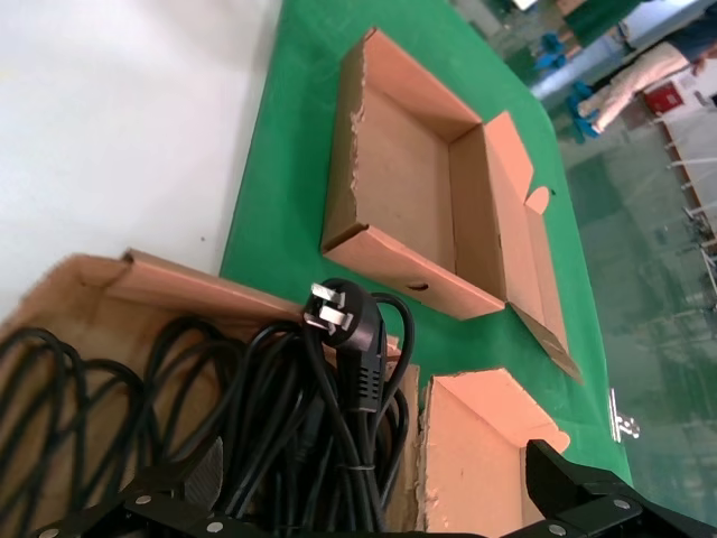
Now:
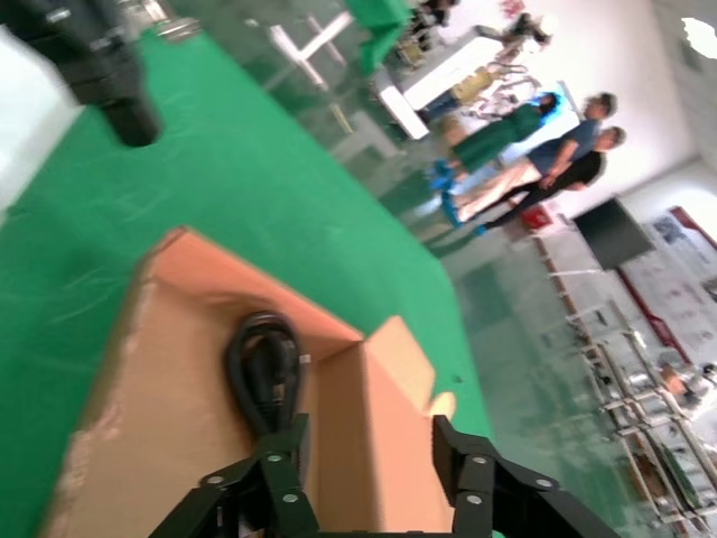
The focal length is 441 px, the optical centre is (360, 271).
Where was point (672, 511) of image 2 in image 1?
out of view
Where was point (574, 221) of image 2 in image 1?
[712, 100]
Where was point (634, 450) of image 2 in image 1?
out of view
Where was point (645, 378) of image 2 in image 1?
out of view
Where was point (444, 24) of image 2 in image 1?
out of view
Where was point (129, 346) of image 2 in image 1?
[363, 81]
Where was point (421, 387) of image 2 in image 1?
[523, 180]
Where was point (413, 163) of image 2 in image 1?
[519, 41]
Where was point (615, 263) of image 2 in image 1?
out of view
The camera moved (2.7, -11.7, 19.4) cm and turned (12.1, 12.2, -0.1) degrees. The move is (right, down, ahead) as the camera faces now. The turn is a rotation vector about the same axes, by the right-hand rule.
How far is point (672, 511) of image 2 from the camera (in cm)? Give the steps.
Match in image 1: out of view, so can't triangulate
Estimated depth: about 380.2 cm
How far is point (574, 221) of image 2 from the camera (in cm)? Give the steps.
Match in image 1: (712, 100)
Lens distortion: small
Corrected for the turn = (712, 100) rotated by (-12.1, -12.2, 0.1) degrees = (566, 215)
Disparity in x = 566 - 574 = -8 px, too small to triangulate
Estimated depth: about 638.7 cm
